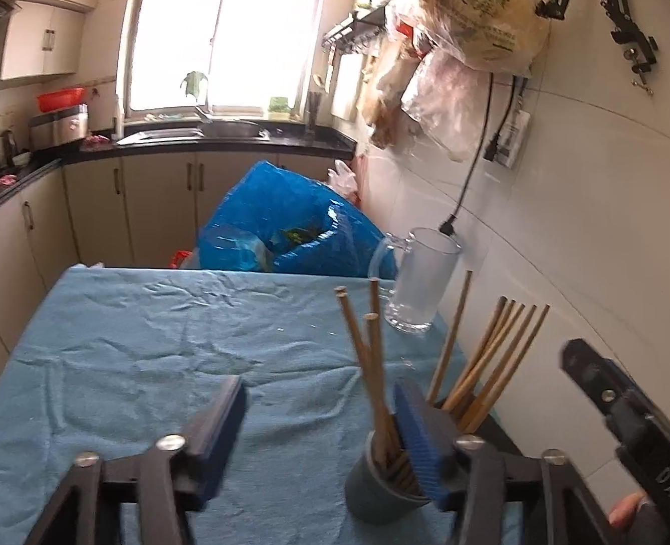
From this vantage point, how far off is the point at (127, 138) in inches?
~48.1 inches
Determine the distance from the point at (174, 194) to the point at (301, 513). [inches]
~54.5 inches
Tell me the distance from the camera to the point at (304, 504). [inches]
~9.0 inches
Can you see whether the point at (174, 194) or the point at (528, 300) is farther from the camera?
the point at (174, 194)
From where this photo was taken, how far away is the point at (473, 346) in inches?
~23.1 inches
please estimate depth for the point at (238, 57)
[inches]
~57.9 inches
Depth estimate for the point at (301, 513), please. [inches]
~8.6 inches
